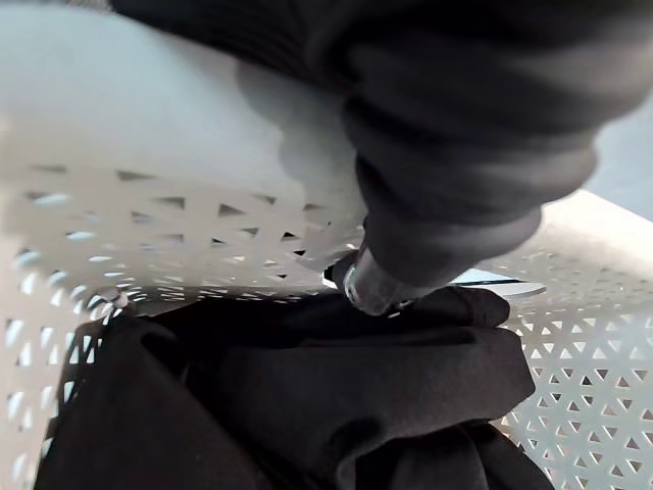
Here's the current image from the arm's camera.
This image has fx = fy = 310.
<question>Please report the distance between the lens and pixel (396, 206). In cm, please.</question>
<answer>6.2 centimetres</answer>
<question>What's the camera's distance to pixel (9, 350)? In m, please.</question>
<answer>0.086 metres</answer>
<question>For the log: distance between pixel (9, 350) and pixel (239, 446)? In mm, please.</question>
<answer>73 millimetres</answer>
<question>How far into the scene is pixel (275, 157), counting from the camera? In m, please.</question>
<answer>0.061 metres</answer>
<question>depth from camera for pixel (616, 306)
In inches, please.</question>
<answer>8.0 inches</answer>
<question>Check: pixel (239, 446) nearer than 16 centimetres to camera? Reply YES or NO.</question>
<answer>YES</answer>
